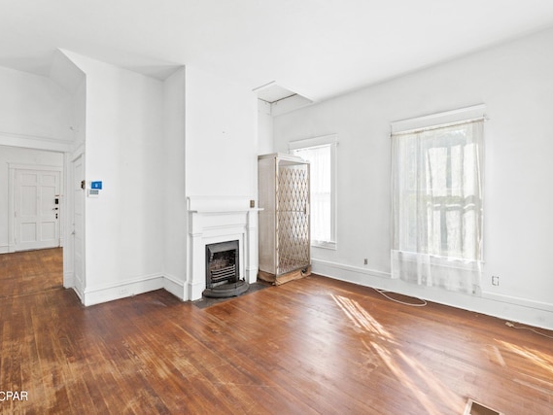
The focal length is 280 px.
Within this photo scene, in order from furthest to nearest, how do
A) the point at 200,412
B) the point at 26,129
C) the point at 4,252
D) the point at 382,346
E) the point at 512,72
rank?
the point at 4,252
the point at 26,129
the point at 512,72
the point at 382,346
the point at 200,412

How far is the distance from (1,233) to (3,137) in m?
4.58

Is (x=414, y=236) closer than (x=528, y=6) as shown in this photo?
No

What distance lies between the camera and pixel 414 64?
368 centimetres

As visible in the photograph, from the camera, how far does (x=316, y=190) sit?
5174 millimetres

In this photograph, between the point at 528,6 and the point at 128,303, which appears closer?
the point at 528,6

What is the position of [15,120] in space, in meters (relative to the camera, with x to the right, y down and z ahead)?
(-3.48, -1.16, 3.66)

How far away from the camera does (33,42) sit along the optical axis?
10.1 ft

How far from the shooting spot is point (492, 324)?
3.09m

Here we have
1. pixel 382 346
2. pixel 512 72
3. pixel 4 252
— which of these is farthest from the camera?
pixel 4 252

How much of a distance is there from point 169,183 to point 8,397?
273 centimetres

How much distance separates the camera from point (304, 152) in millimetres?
5336

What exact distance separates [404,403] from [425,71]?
3.81m

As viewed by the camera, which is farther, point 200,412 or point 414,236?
point 414,236

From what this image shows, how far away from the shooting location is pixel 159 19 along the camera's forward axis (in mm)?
2766

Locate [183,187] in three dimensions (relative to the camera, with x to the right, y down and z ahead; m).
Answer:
(-1.25, -0.27, 3.72)

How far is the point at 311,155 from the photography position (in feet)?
17.2

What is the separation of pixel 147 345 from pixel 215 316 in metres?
0.82

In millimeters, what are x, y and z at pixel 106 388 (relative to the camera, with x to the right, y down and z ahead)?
(-1210, 1284, 1974)

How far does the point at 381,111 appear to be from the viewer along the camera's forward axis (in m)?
4.23

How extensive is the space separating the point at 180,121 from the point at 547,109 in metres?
4.16

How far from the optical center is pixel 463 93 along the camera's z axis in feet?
11.4

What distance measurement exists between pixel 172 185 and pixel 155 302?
5.22 ft
